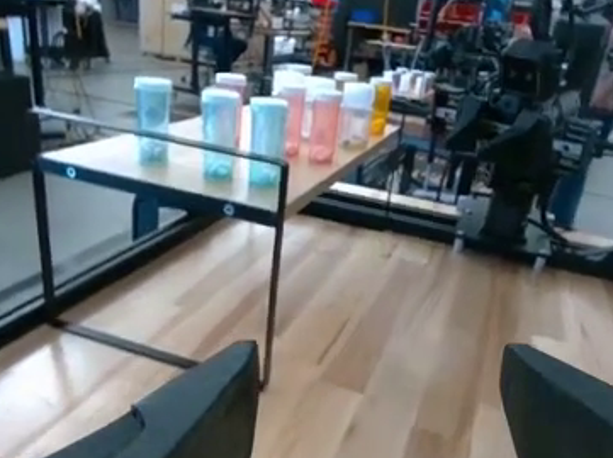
Q1. What is the distance between the camera and the pink bottle seen at (325, 97)?
[A] 83.3 centimetres [B] 271.2 centimetres [C] 46.2 centimetres [D] 150.4 centimetres
A1. C

Q2. left/right distance from the fingertips to the pink bottle seen at (325, 97)
[A] right 2.5 centimetres [B] left 2.5 centimetres
A2. B

